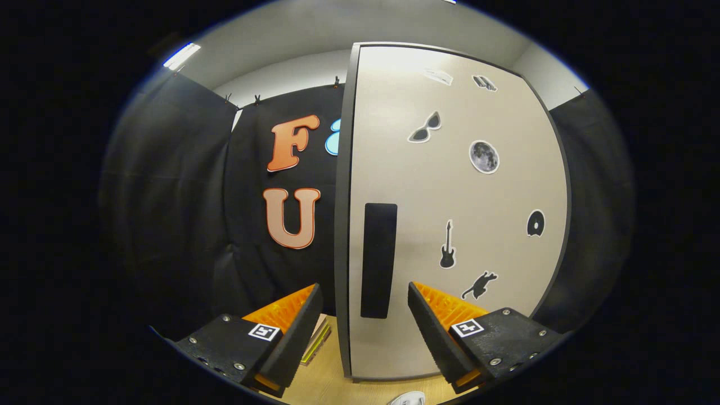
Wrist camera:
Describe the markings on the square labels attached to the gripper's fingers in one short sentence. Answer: They have black and white marker-like patterns.
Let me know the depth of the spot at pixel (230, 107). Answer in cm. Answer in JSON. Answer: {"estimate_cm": 80.2}
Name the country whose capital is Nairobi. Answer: Kenya
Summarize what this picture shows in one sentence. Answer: A two-fingered gripper faces a pale door decorated with stickers, with large colourful letters on black fabric to its left.
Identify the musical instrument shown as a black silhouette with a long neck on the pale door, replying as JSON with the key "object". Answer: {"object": "guitar"}
